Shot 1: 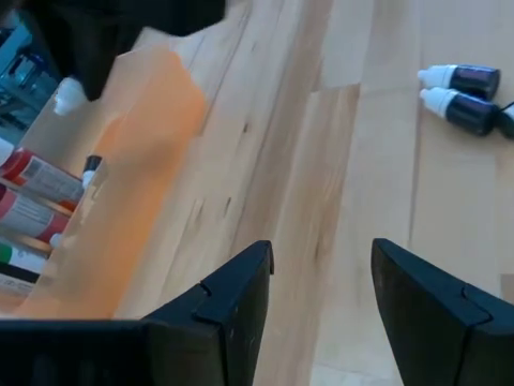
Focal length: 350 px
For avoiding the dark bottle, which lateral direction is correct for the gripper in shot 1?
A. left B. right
A.

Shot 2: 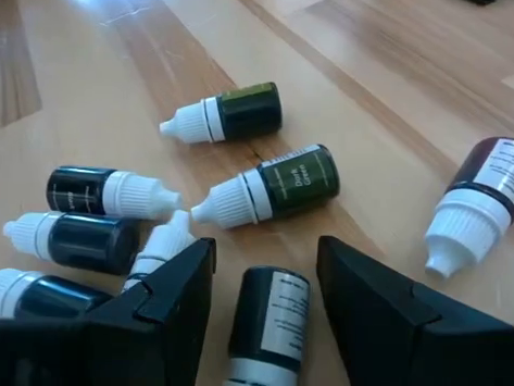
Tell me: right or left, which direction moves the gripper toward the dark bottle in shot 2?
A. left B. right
A.

